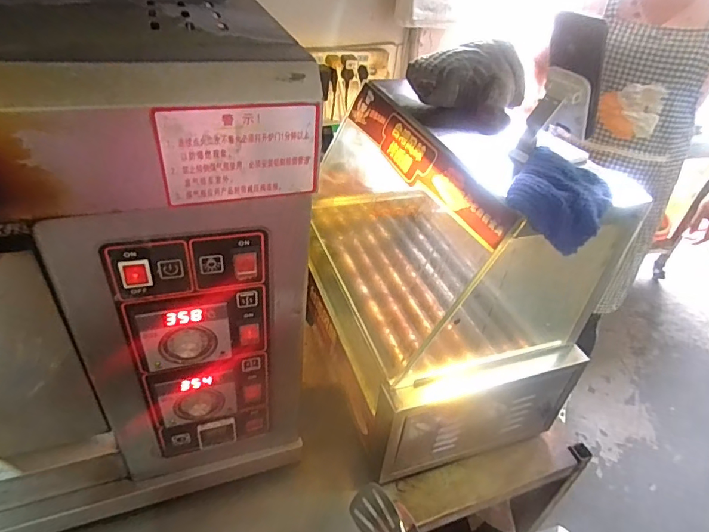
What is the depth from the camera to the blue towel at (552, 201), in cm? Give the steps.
Opposite edges: (515, 175), (597, 232)
True span across the line of sight ~ 12.1 cm
Span in the image = sqrt((597 - 515)**2 + (232 - 175)**2) = 100 px
Focal length ~ 460 px
Distance = focal length * true span / span in the image = 460 * 12.1 / 100 = 55.7 cm
